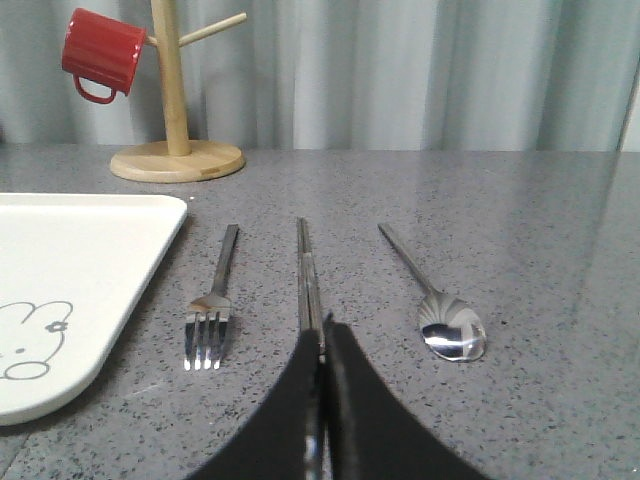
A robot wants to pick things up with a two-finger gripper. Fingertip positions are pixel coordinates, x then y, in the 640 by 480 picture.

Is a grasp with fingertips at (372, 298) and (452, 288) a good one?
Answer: No

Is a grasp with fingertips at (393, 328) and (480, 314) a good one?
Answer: Yes

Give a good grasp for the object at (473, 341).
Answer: [[396, 324], [499, 330]]

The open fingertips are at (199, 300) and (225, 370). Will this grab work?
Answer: No

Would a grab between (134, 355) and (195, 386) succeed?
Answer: No

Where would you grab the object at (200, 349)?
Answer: [[167, 334], [251, 329]]

